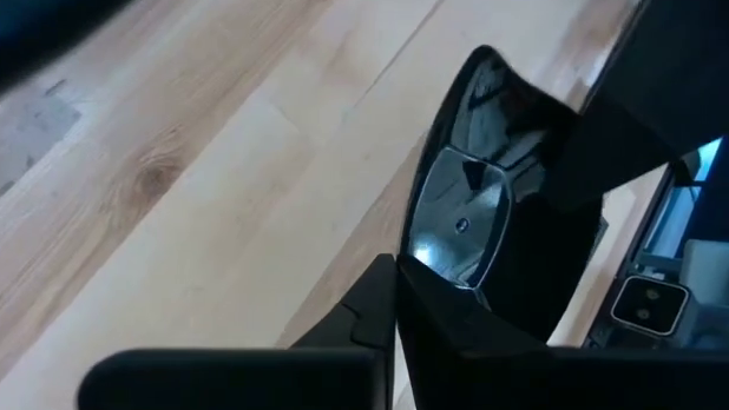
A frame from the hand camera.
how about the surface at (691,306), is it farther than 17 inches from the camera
nope

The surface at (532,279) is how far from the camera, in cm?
About 13.1 centimeters.

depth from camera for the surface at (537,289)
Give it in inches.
Approximately 5.2 inches.

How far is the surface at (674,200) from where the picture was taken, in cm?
Its depth is about 37.7 centimeters.

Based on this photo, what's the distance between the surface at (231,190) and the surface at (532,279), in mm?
It comes to 137 millimeters.

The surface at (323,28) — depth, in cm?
Roughly 20.1 centimeters.

